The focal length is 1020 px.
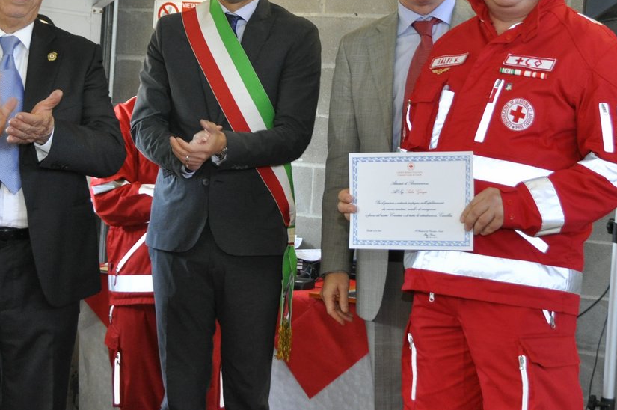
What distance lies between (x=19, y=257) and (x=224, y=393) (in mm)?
740

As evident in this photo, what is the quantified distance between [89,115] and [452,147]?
1.13 m

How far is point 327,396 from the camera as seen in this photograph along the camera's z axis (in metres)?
3.72

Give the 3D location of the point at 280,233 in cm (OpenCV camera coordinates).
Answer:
(-9, 9, 309)

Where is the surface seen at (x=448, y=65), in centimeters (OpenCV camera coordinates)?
(37, -37, 268)

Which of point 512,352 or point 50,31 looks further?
point 50,31

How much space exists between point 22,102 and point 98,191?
0.84 metres

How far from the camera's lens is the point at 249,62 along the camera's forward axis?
3.11 meters

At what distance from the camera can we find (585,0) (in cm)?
360

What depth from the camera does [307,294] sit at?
3.79m

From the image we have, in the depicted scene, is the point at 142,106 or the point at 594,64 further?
the point at 142,106

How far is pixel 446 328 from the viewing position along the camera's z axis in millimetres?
2577

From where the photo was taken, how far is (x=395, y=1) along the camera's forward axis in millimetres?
4363

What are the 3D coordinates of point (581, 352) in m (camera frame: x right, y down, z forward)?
(1.10, 0.59, 4.09)

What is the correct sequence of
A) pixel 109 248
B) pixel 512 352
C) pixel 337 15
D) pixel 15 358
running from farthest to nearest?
pixel 337 15 → pixel 109 248 → pixel 15 358 → pixel 512 352

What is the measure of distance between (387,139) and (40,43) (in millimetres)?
1071

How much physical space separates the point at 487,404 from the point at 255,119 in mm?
1129

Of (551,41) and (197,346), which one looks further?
(197,346)

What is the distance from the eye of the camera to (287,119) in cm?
311

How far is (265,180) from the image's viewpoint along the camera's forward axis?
10.1 ft

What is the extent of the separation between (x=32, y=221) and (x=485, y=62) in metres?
1.32

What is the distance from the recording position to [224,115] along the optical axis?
10.1 ft

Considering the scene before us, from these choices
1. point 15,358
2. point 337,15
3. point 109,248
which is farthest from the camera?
point 337,15
